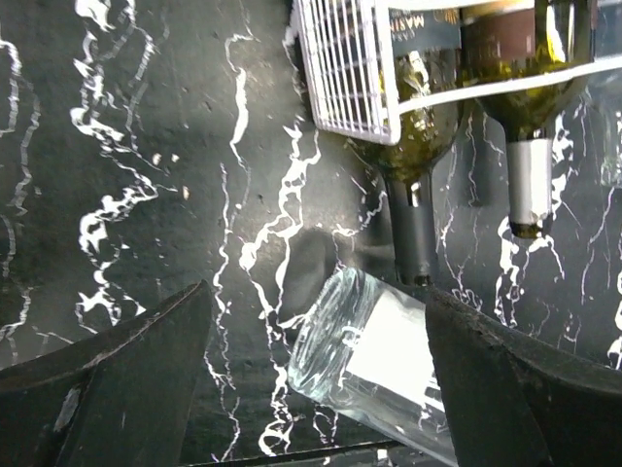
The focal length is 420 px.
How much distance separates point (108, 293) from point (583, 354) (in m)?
0.437

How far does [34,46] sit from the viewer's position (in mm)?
252

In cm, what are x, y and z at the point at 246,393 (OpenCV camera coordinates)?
(-5.3, 13.1, 34.4)

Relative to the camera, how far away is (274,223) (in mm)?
310

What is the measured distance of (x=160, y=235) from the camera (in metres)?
0.297

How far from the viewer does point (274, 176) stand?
30.1cm

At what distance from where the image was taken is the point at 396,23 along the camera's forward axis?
0.210 metres

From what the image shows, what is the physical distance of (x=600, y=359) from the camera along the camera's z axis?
0.414m

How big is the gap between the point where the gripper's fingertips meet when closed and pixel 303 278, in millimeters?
178

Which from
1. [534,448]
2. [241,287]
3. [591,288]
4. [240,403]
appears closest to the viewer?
[534,448]

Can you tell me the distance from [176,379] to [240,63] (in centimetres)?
22.2

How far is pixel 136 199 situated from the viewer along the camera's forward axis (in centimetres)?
28.7

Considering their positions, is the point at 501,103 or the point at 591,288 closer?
the point at 501,103

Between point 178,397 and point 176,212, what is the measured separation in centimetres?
19.7

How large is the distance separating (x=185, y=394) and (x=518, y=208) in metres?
0.255

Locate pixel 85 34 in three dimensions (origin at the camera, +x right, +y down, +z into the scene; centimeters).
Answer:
(-13.6, -12.0, 25.6)

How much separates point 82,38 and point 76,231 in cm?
12.1

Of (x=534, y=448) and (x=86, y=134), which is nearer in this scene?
(x=534, y=448)

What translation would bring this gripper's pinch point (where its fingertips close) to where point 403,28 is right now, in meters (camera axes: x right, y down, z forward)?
(0.045, -0.122, 0.061)

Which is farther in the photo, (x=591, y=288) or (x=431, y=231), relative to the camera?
(x=591, y=288)

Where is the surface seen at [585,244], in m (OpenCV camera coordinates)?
(0.249, 0.010, 0.372)

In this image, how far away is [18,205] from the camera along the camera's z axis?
0.274 meters

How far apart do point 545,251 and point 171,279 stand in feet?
1.033

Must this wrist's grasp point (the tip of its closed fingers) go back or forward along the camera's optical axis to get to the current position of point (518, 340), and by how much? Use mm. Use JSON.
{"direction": "back", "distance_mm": 58}

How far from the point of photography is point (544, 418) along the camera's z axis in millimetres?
67

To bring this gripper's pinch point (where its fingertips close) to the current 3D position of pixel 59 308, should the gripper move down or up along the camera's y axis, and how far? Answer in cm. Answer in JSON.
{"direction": "down", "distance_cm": 3.4}

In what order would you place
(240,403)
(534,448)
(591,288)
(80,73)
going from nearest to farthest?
(534,448) → (80,73) → (240,403) → (591,288)
